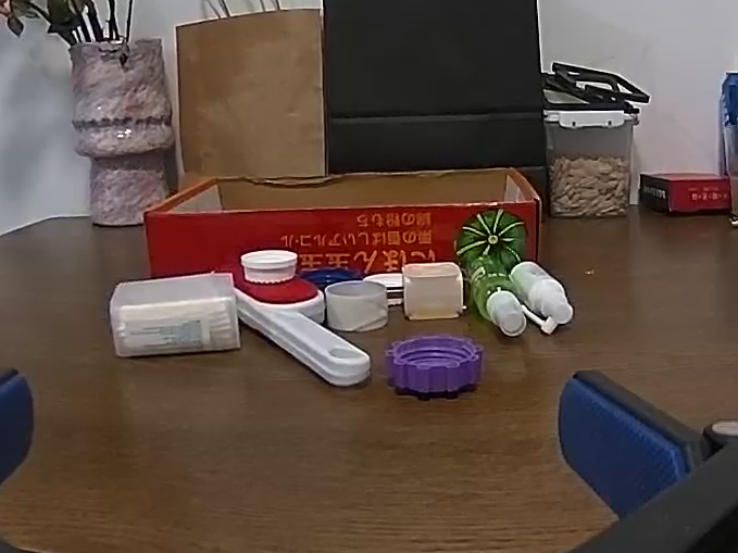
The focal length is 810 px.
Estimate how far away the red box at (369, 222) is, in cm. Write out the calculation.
True size ≈ 31.9 cm
Edge pixels: (145, 229), (538, 218)
Apparent size = √((538 − 145)² + (229 − 218)²) = 393 px
Distance from the camera = focal length × true size / apparent size = 810 × 31.9 / 393 = 65.7 cm
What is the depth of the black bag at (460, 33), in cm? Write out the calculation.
True size ≈ 24.8 cm
Edge pixels: (323, 37), (538, 32)
Apparent size = √((538 − 323)² + (37 − 32)²) = 215 px
Distance from the camera = focal length × true size / apparent size = 810 × 24.8 / 215 = 93.4 cm
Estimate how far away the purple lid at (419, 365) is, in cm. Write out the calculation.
True size ≈ 5.1 cm
Edge pixels: (387, 365), (480, 365)
Apparent size = 480 − 387 = 93 px
Distance from the camera = focal length × true size / apparent size = 810 × 5.1 / 93 = 44.4 cm
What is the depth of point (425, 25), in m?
0.905
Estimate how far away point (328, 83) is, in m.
0.942
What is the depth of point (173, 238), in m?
0.660
